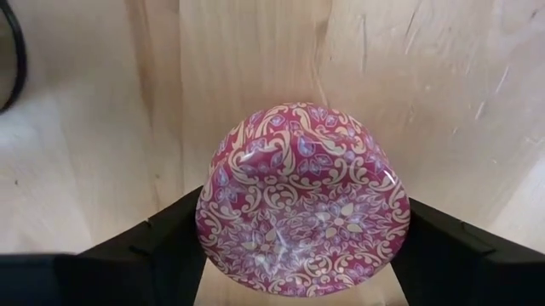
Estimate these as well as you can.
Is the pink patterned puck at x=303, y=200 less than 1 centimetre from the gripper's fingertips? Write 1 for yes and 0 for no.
0
